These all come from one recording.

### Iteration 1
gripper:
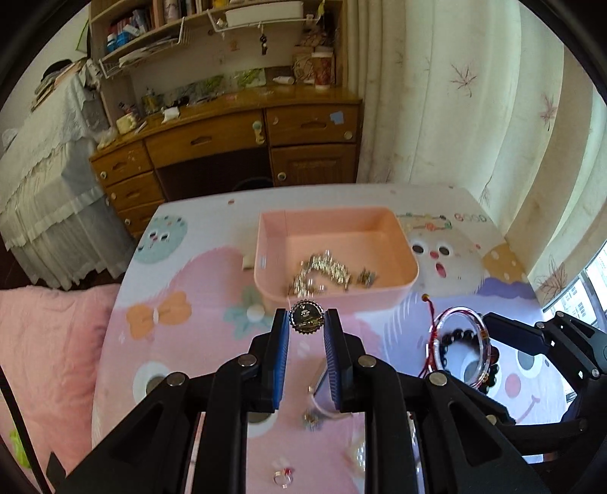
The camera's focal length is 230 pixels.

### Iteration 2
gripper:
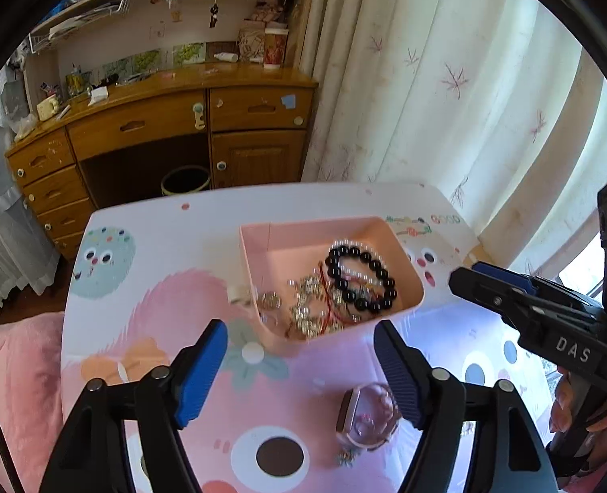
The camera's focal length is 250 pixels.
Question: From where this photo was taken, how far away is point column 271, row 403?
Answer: 18.7 cm

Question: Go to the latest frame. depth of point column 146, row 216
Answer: 29.9 cm

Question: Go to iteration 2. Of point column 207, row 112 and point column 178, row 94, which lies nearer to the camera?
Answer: point column 178, row 94

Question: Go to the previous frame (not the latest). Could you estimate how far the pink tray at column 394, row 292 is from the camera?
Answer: 22.2 cm

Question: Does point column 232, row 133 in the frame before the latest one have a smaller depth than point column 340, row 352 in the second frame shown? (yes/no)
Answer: no

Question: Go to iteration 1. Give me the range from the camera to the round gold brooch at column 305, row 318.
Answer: 12.7 cm

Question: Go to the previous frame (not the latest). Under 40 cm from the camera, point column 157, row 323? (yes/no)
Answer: yes

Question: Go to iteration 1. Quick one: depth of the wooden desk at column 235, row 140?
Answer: 75.3 cm

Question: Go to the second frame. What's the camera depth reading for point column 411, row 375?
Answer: 7.1 cm

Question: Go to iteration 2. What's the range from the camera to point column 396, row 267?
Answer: 28.0 cm

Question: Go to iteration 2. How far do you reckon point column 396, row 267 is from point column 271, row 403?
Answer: 20.4 cm

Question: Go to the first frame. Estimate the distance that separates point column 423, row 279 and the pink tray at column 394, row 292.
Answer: 8.2 cm

